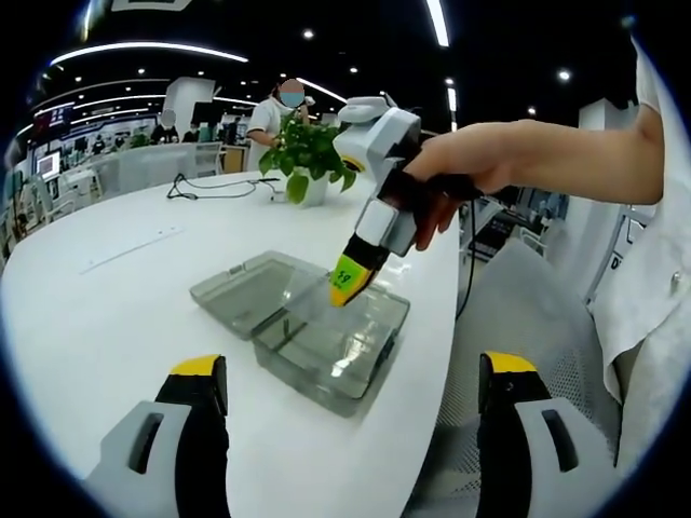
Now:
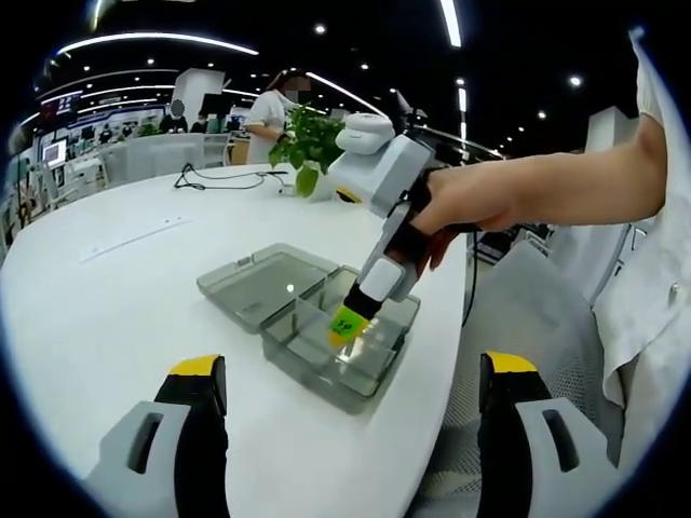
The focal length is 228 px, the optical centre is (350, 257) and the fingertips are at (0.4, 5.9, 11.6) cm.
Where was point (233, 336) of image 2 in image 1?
[226, 343]
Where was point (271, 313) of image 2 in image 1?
[262, 320]
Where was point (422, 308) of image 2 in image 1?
[412, 310]
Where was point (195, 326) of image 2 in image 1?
[189, 334]
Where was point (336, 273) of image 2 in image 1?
[326, 278]
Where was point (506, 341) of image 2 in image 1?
[503, 342]
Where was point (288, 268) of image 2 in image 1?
[279, 275]
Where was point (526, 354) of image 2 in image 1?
[524, 354]
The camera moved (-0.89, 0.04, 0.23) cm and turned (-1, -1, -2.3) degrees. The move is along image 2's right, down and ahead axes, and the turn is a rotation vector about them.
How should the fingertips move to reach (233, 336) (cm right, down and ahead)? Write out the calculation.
Same point in image 1: (226, 343)
Lens distortion: too large to triangulate
Depth ≈ 21.4 cm
Right of the camera ≈ -12.7 cm
Down from the camera ≈ 8.5 cm
From the fingertips = (right, down, depth) - fingertips = (-12.7, 8.5, 21.4) - (0.4, 5.9, 11.6) = (-13.1, 2.6, 9.8) cm
Is that point where the fingertips would close? no
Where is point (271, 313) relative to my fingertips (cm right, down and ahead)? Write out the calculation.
Same point in image 1: (262, 320)
Lens distortion: small
Without the rotation = (262, 320) rotated by (1, 1, 2.3) degrees = (265, 312)
Shift in x = 265 - 271 = -6 px, too small to triangulate
Depth ≈ 22.2 cm
Right of the camera ≈ -8.2 cm
Down from the camera ≈ 5.8 cm
From the fingertips = (right, down, depth) - fingertips = (-8.2, 5.8, 22.2) - (0.4, 5.9, 11.6) = (-8.6, -0.1, 10.6) cm
Is that point where the fingertips would close? no
